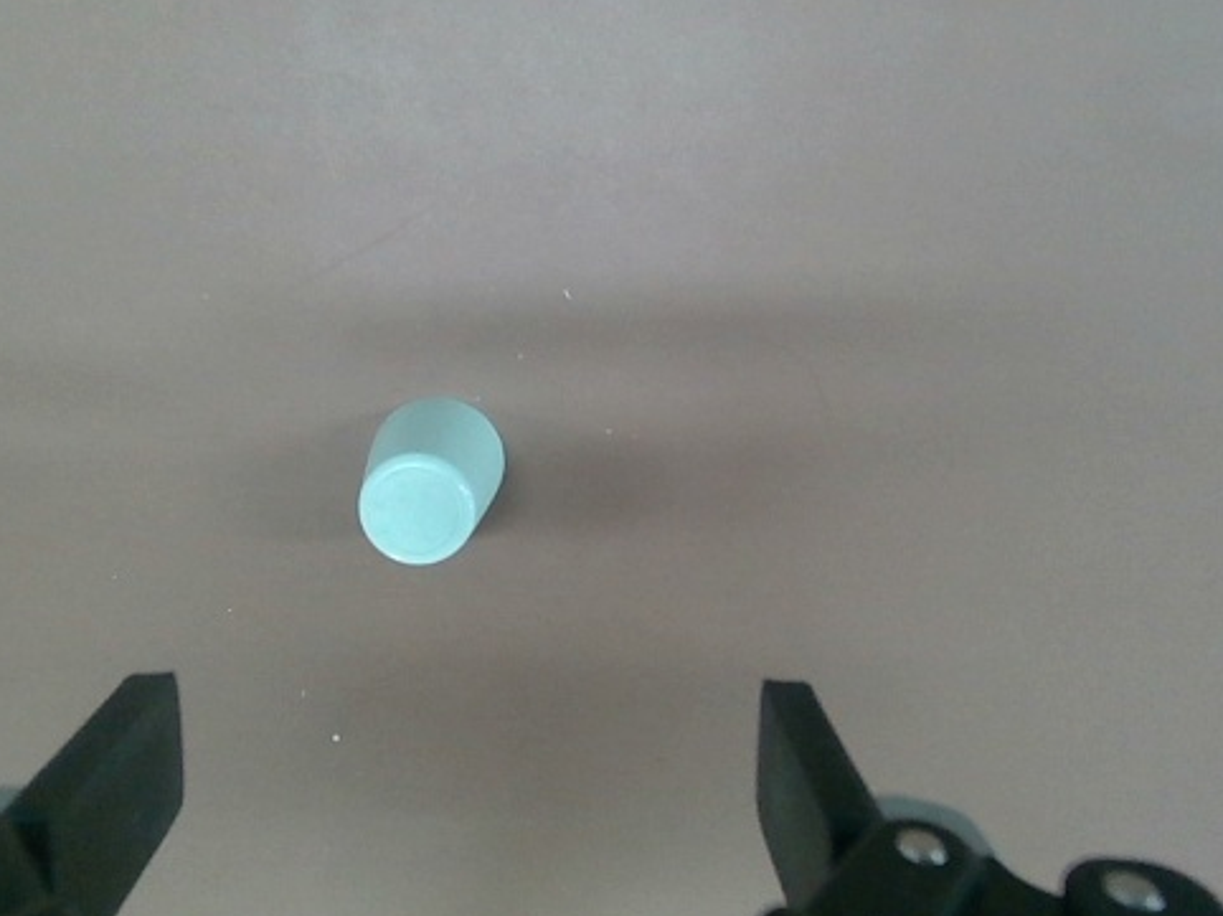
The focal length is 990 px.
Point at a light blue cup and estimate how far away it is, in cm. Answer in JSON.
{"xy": [432, 475], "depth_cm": 46.6}
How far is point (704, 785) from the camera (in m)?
0.59
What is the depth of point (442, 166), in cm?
52.7
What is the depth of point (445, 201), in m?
0.53
